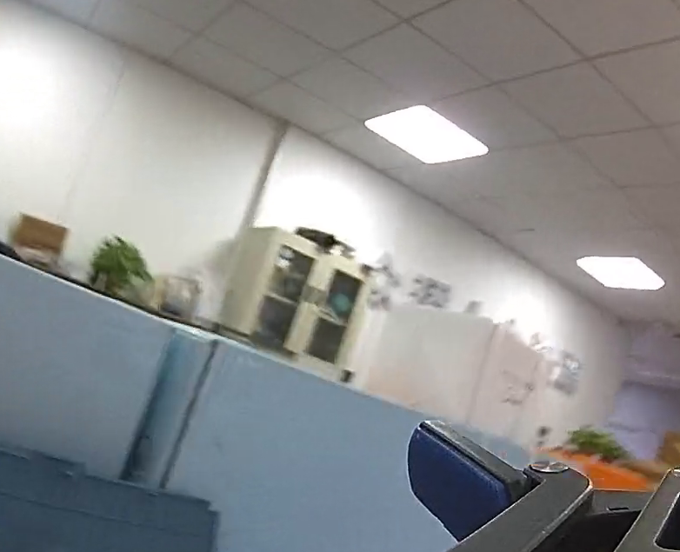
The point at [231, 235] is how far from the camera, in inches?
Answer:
Roughly 167.9 inches from the viewpoint.
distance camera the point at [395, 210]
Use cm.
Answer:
Roughly 495.2 centimetres from the viewpoint.
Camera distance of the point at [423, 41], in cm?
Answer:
Maybe 295.0 centimetres.
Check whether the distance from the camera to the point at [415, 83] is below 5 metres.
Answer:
yep
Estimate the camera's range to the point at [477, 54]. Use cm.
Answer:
Maybe 291.9 centimetres.
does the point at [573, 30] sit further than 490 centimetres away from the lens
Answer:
nope
